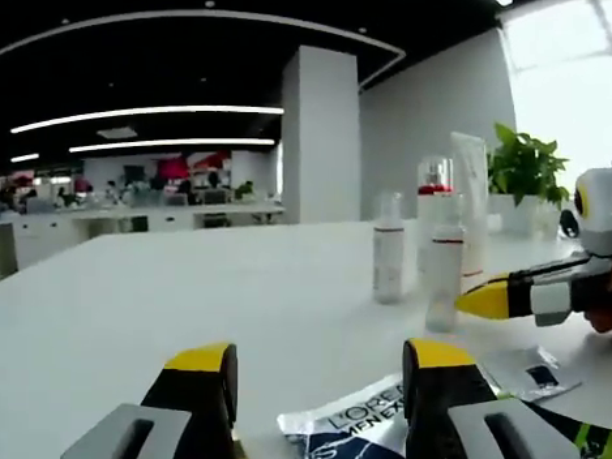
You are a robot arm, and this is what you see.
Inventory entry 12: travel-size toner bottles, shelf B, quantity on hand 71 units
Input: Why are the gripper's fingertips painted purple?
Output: The fingertips are yellow, not purple.
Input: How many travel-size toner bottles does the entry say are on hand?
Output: 71 units
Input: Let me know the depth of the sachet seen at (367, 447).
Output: The depth is 9.9 cm.
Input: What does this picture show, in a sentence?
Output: It shows robot grippers working at a white table with small cosmetic bottles and packets in a large office.
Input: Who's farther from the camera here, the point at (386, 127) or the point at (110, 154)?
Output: The point at (110, 154) is further away.
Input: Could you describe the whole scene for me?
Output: A gripper with yellow-tipped black fingers reaches over a white table toward a L'Oreal Men Expert packet, while another yellow-tipped gripper comes in from the right near some clear and white containers. A green potted plant stands by the bright window side. Behind the table is an open office with a black ceiling, strip lights and a white pillar.
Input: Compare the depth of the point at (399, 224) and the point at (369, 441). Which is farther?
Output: The point at (399, 224), it's more distant.
